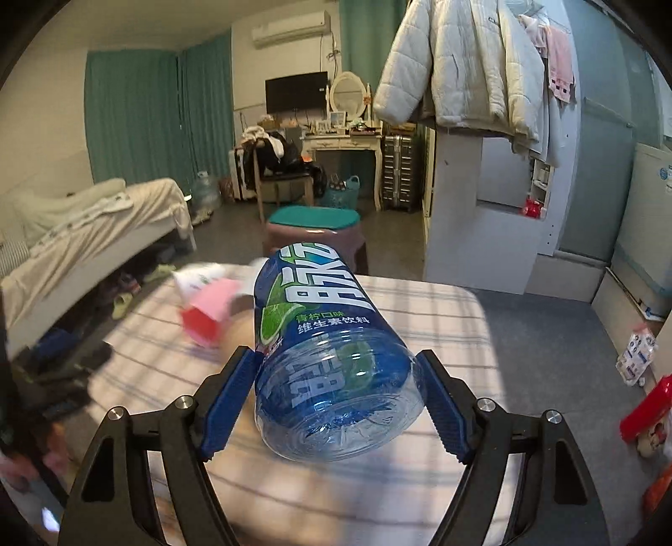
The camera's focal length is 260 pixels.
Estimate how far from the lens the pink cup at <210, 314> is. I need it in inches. Approx. 11.4 in
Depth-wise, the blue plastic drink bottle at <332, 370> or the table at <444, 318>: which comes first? The blue plastic drink bottle
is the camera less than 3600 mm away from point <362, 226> Yes
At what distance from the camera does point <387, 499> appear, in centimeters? Approx. 15.6 cm
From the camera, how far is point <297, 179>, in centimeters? Approx. 170.9 cm
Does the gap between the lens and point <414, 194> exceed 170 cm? Yes
